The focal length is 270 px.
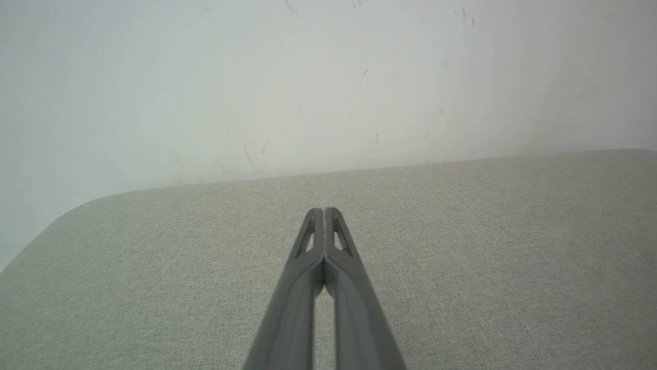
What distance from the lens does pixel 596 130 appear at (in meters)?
0.583

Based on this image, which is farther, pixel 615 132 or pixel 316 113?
pixel 615 132

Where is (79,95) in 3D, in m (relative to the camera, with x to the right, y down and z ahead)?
(-0.451, -0.161, 0.470)

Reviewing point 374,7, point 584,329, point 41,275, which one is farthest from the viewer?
point 374,7

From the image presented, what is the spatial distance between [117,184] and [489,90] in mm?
804

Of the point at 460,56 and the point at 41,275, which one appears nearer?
the point at 41,275

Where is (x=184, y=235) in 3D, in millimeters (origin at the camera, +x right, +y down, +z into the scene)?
(-173, 61, 324)

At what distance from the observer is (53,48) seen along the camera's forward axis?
1.379 ft

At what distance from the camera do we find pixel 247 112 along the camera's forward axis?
511 millimetres

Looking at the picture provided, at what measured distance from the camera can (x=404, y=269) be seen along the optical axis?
0.253m

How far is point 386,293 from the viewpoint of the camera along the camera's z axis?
0.234 metres

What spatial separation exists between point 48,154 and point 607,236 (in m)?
0.915

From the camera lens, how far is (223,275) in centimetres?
26.6

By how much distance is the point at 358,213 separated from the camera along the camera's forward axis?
1.075 ft

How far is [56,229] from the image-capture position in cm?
36.7

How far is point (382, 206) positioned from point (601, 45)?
568mm

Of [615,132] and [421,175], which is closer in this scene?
[421,175]

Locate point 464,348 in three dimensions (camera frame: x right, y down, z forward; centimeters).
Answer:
(9.9, 12.0, 19.5)

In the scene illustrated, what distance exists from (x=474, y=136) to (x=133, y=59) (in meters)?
0.668

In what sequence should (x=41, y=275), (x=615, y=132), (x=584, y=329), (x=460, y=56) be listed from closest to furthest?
(x=584, y=329), (x=41, y=275), (x=460, y=56), (x=615, y=132)

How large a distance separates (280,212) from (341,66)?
288 millimetres

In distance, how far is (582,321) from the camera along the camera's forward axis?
20.0cm

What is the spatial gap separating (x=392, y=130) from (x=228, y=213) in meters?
0.359
